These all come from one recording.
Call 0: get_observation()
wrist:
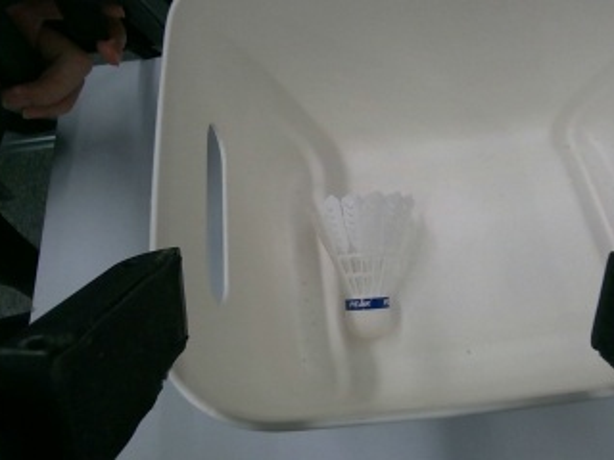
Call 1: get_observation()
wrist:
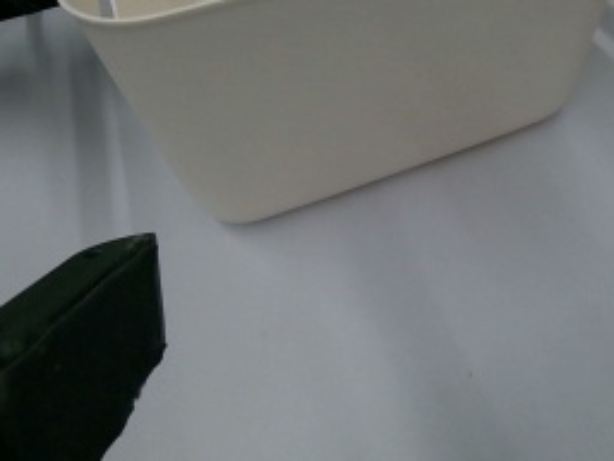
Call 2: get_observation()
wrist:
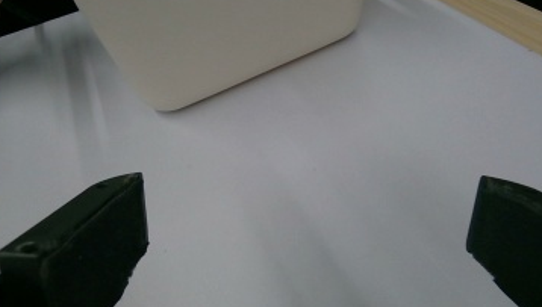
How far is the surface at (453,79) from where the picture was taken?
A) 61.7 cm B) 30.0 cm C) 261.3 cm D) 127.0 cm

B) 30.0 cm

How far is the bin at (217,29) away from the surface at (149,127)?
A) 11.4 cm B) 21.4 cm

A) 11.4 cm

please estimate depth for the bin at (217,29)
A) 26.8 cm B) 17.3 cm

A) 26.8 cm

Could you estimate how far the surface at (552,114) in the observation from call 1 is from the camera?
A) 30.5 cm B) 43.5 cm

A) 30.5 cm

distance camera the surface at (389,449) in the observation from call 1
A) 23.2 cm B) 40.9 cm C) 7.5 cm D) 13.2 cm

A) 23.2 cm

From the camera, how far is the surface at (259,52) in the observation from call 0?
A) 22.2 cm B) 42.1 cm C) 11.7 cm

A) 22.2 cm

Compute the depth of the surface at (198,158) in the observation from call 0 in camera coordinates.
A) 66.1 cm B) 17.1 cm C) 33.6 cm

B) 17.1 cm

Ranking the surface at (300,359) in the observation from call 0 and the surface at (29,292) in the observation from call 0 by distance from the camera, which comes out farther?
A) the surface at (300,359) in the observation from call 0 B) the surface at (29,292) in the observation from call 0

B) the surface at (29,292) in the observation from call 0

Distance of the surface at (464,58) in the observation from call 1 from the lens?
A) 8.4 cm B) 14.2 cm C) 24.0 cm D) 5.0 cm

C) 24.0 cm

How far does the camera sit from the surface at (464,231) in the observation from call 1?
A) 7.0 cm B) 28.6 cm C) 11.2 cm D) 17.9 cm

B) 28.6 cm

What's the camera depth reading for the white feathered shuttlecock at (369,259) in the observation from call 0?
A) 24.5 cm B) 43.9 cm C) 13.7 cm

A) 24.5 cm

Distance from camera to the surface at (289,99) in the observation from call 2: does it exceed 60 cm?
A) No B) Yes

A) No

